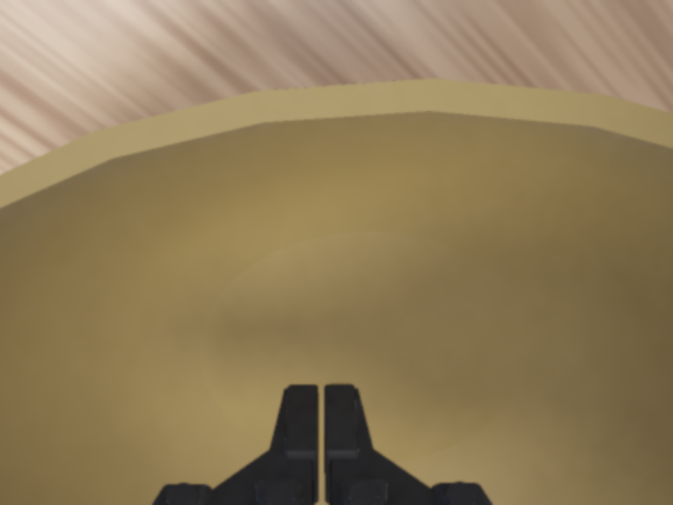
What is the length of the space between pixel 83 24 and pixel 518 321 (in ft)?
0.335

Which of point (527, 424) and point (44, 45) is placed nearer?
point (44, 45)

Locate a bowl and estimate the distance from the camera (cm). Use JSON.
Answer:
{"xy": [340, 267], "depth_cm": 13.2}

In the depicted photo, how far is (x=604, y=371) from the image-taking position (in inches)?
5.61

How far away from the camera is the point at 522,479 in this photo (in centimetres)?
16.5

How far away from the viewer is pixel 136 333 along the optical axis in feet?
0.449

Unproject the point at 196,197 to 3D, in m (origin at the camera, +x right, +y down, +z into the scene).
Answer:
(-0.023, -0.009, 0.108)

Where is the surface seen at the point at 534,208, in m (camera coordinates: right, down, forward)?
(0.035, -0.008, 0.115)

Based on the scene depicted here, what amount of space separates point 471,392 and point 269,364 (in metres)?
0.048

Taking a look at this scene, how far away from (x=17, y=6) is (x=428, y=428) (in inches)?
4.96

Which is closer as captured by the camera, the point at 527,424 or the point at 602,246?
the point at 602,246

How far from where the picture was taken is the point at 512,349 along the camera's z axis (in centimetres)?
14.6

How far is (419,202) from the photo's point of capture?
0.121 metres

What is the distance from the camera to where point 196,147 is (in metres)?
0.084

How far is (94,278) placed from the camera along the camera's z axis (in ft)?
0.380

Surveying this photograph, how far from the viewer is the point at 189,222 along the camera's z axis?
0.380 feet

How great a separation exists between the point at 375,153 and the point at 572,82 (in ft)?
0.127
